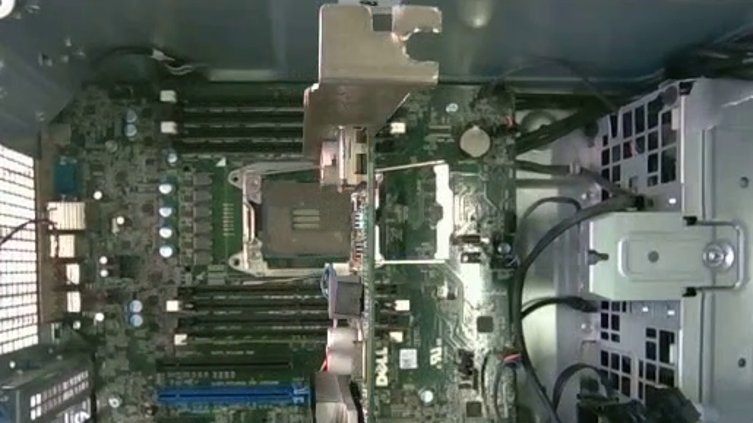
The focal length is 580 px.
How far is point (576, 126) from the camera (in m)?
0.40
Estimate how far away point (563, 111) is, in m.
0.40
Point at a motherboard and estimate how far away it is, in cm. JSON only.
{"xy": [217, 239], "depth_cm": 38.3}
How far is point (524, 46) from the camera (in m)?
0.32
